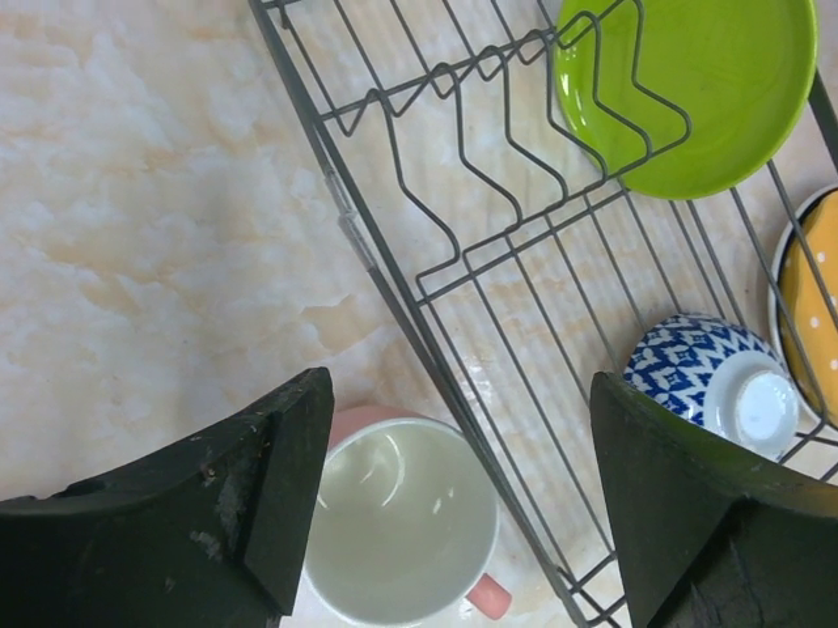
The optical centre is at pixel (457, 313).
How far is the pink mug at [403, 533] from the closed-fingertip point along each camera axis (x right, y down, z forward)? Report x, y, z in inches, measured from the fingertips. (-1.0, 3.4, 4.8)
